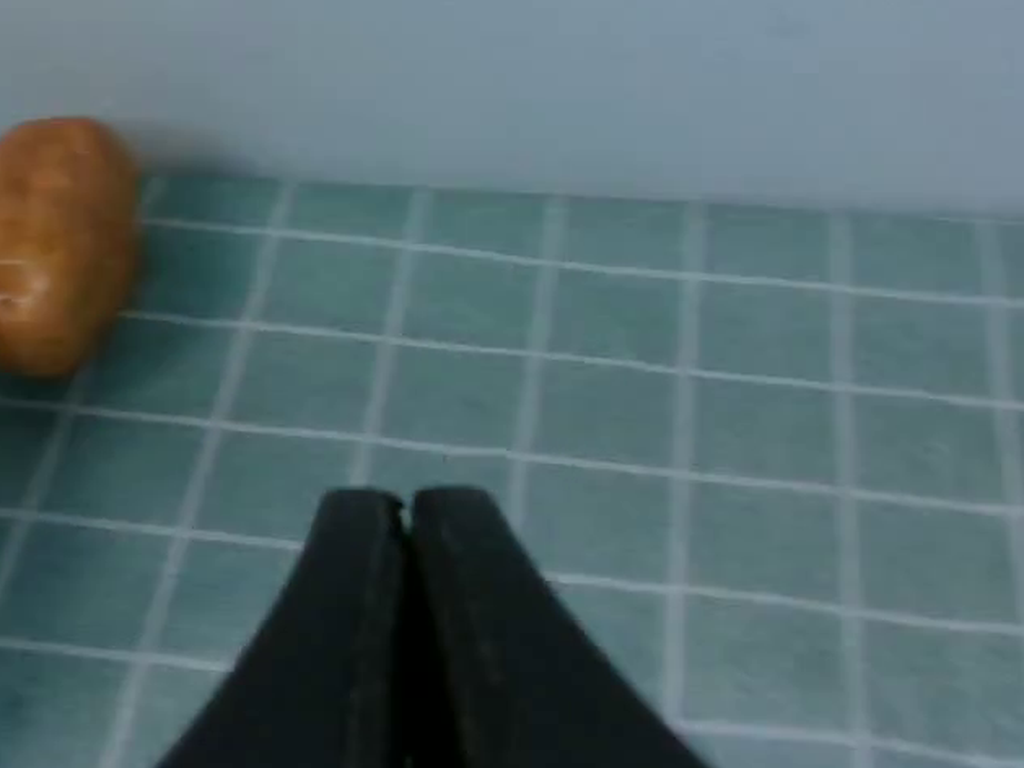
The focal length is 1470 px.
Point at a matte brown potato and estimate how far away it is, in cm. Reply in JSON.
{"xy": [38, 212], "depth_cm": 44.9}
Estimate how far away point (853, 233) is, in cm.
51.2
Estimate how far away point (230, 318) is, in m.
0.497
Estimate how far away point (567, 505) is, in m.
0.438
